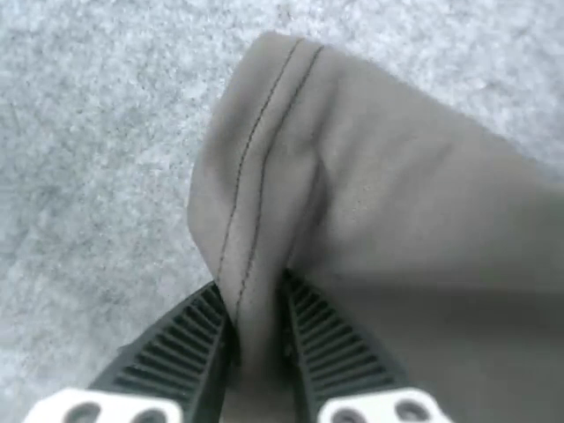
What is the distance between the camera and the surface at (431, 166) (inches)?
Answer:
4.7 inches
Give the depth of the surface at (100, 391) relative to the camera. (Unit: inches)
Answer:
3.0 inches
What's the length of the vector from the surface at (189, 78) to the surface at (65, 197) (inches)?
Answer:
2.5 inches
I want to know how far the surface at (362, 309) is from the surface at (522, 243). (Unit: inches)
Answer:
2.0 inches
